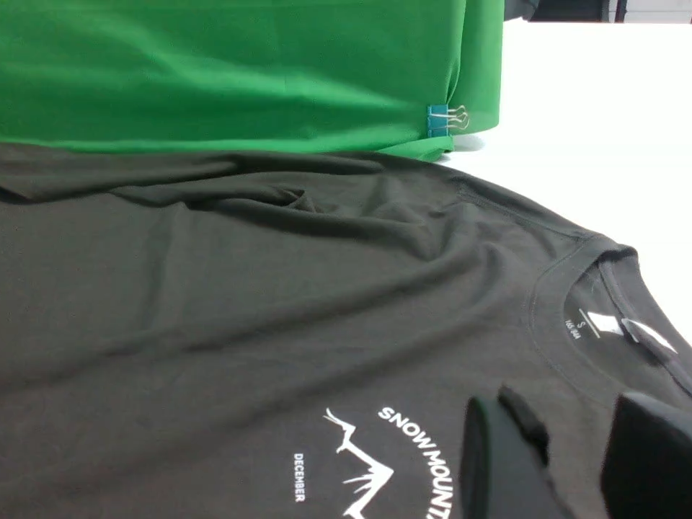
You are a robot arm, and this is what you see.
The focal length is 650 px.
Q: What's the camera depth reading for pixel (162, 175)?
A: approximately 57.4cm
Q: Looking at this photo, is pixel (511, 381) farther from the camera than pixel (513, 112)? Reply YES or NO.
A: NO
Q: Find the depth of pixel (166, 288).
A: approximately 43.5cm
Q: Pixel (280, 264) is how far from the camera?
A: approximately 46.1cm
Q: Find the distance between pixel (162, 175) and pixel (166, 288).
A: approximately 17.2cm
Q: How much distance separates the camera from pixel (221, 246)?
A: approximately 48.3cm
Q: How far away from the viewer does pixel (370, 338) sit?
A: approximately 39.1cm
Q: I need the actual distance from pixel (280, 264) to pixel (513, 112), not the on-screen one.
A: approximately 37.2cm
